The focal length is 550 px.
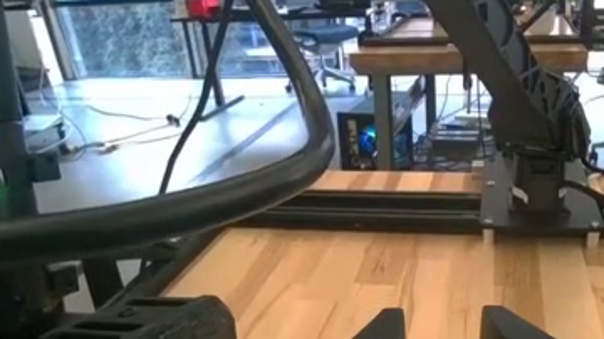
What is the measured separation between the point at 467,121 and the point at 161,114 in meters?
2.700

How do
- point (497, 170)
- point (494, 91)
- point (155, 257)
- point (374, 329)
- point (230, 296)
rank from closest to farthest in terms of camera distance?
point (374, 329)
point (494, 91)
point (230, 296)
point (155, 257)
point (497, 170)

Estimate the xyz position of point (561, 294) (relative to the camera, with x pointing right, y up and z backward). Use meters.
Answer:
(0.229, -0.110, -0.443)

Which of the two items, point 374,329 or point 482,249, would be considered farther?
point 482,249

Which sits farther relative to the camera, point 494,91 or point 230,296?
point 230,296

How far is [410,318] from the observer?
44.7 centimetres

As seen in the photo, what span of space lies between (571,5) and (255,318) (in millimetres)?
1815

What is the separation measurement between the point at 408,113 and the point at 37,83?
3.888 meters

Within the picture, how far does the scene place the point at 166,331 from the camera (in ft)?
0.506

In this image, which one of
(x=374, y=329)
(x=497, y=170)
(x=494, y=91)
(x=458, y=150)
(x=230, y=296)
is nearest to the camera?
(x=374, y=329)

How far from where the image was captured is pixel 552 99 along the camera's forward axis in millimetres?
493

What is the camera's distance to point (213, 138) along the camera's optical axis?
406.8cm

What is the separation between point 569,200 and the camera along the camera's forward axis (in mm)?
549

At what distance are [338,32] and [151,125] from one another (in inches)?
63.41

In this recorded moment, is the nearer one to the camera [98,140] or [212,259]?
[212,259]

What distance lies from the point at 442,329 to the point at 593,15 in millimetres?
1593

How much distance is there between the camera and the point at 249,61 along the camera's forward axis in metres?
4.941

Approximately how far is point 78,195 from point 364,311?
126.00 inches

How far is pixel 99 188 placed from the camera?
3.428m

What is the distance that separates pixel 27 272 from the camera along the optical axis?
0.630 feet

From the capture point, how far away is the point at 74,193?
11.117ft

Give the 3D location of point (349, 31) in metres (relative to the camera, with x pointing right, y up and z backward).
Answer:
(0.383, 1.047, -4.266)

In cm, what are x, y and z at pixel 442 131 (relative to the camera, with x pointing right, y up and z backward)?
(72.9, 19.7, -277.5)
